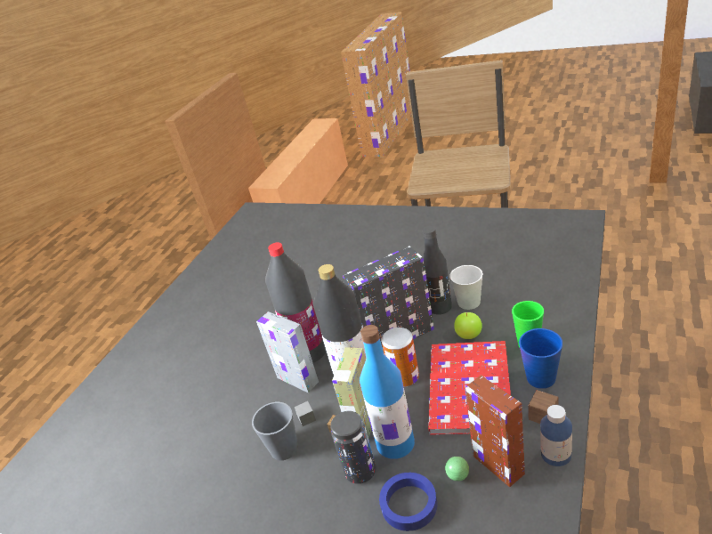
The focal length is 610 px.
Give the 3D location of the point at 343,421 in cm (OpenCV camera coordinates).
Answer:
(-2.2, 27.7, 109.1)

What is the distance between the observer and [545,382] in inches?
48.63

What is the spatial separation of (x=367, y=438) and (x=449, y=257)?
70.5cm

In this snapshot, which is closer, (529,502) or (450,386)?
(529,502)

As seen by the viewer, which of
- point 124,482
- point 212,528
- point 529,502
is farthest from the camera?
point 124,482

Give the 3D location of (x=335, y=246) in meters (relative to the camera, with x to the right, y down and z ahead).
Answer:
(-0.063, -0.060, 1.831)

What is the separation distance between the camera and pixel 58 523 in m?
1.204

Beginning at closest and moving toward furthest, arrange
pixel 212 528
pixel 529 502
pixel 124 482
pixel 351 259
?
1. pixel 529 502
2. pixel 212 528
3. pixel 124 482
4. pixel 351 259

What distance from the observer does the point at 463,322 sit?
137.6 centimetres

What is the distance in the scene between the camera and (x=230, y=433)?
1.310 m

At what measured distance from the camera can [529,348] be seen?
1.265m

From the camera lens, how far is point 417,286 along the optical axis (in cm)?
136.6

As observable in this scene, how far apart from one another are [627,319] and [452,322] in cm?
128.2

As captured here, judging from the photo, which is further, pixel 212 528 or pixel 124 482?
pixel 124 482

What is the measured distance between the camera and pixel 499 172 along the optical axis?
262.9 cm

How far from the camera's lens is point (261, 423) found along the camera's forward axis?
4.017ft

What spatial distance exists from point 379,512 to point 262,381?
453 mm

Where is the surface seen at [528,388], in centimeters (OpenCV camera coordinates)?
(35.6, 25.1, 125.8)

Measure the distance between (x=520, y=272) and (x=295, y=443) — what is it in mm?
729

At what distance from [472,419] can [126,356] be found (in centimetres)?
95.7

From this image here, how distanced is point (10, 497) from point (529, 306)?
1180 mm

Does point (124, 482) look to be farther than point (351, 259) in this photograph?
No

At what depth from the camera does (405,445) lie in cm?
116.6
